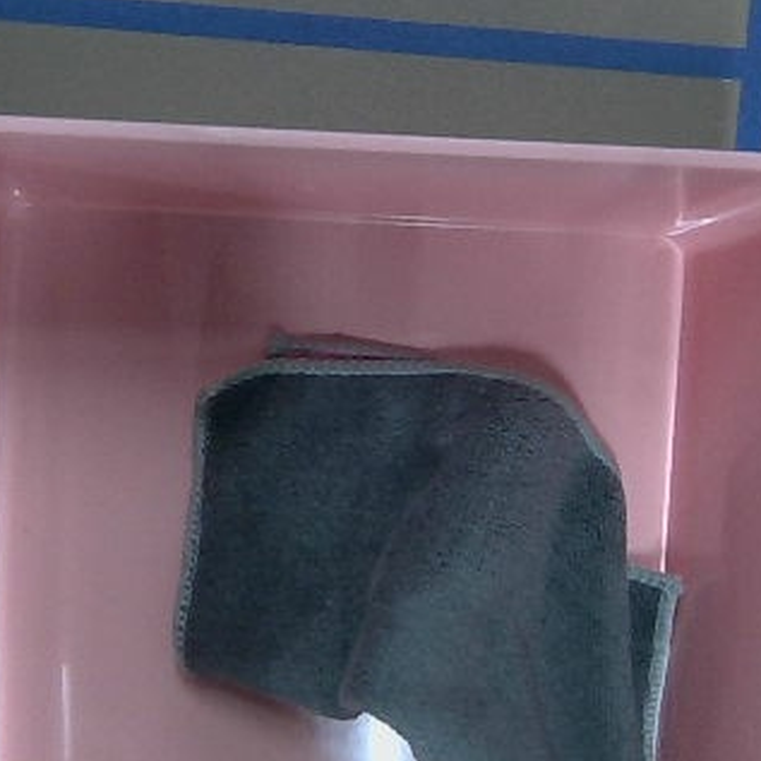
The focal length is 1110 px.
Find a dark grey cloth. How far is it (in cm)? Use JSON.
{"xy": [409, 519], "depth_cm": 33.9}
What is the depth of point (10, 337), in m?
0.36
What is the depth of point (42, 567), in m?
0.37
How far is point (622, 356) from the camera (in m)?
0.37
